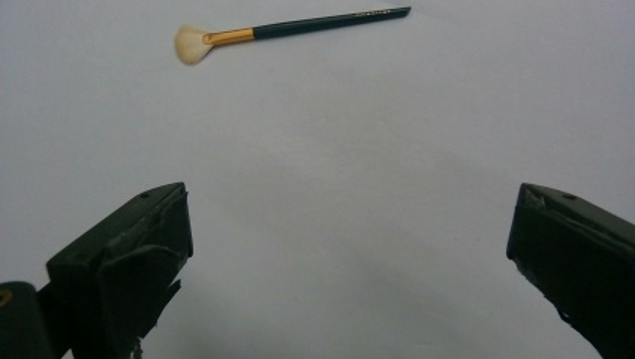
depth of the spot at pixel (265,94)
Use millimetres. 206
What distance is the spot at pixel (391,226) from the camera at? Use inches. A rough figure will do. 6
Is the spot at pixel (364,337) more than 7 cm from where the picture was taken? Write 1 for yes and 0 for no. 1
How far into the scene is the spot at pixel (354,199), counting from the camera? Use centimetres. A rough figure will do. 17
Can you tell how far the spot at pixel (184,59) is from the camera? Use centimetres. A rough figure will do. 23
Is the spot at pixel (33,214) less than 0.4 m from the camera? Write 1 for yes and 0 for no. 1
